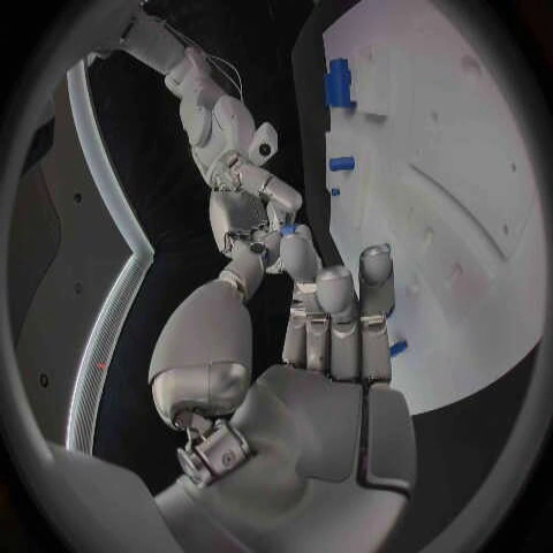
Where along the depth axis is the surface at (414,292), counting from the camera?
The depth is 13.6 cm.
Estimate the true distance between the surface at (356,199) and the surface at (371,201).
Roughly 3.9 cm in a straight line.
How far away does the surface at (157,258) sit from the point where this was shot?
Its depth is about 138.3 cm.
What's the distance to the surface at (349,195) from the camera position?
Depth: 24.3 cm.
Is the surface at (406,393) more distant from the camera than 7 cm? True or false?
true
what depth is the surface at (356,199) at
22.5 cm.
